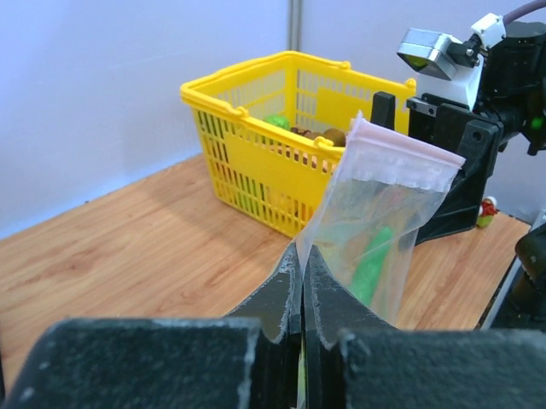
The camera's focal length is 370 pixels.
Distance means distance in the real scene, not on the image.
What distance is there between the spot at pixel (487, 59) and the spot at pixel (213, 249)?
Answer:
~512mm
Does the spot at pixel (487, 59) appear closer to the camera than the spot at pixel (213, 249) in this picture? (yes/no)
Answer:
Yes
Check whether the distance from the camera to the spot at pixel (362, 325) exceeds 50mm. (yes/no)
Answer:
Yes
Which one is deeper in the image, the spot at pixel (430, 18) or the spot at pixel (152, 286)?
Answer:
The spot at pixel (430, 18)
